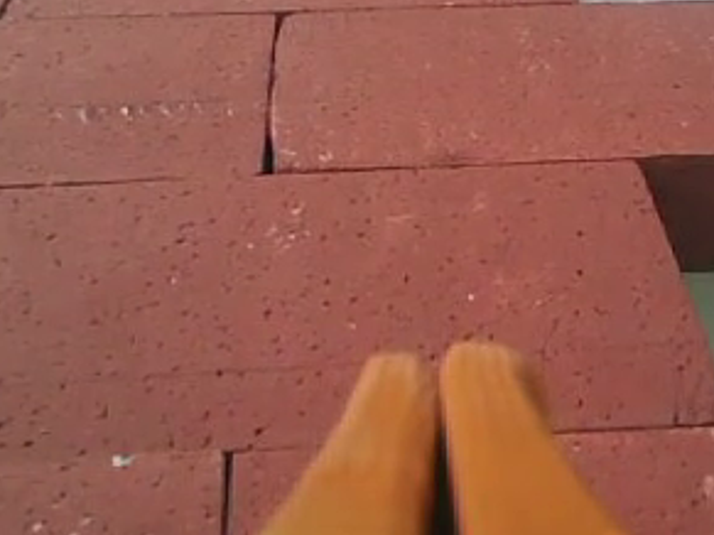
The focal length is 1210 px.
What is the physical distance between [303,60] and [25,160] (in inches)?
4.28

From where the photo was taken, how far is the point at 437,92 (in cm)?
43.6

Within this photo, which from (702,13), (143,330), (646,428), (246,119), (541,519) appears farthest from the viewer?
(702,13)

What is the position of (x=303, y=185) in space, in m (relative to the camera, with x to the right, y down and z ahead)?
(-0.017, -0.026, 0.392)

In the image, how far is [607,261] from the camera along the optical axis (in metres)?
0.355

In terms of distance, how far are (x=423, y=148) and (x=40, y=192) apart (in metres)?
0.124

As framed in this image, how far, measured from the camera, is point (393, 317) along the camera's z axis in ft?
1.116

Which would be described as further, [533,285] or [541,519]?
[533,285]

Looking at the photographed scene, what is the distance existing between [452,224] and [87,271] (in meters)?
0.109

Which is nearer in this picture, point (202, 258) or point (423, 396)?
point (423, 396)

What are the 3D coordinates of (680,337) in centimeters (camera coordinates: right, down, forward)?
(8.8, 1.9, 32.8)

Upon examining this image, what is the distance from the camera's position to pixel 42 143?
41.9 centimetres

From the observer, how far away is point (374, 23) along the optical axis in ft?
1.573

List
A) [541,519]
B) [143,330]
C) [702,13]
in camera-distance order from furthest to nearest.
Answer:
[702,13]
[143,330]
[541,519]

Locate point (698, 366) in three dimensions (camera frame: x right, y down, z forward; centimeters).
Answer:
(9.0, 2.6, 31.9)

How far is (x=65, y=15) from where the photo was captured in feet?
1.624

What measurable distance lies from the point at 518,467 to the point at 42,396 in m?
0.248

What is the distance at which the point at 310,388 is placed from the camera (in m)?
0.320

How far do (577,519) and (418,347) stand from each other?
0.794 ft

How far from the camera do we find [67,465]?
30.3 centimetres

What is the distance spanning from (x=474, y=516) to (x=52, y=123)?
364mm

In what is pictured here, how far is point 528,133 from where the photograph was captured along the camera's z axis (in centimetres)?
41.1
